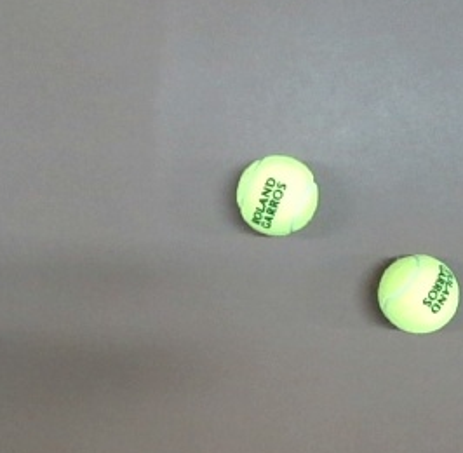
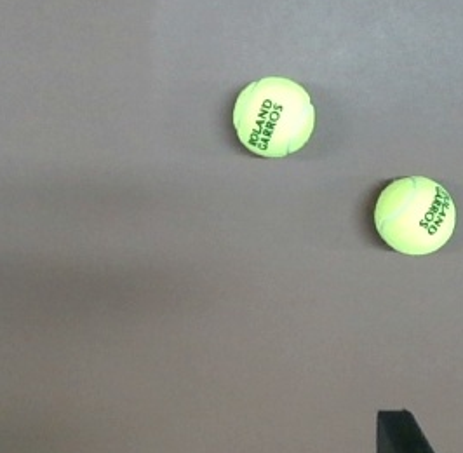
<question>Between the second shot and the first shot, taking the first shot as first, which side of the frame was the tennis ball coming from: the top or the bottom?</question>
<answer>The bottom</answer>
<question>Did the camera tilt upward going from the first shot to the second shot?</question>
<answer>No</answer>
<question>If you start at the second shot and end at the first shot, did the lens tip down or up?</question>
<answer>Up</answer>
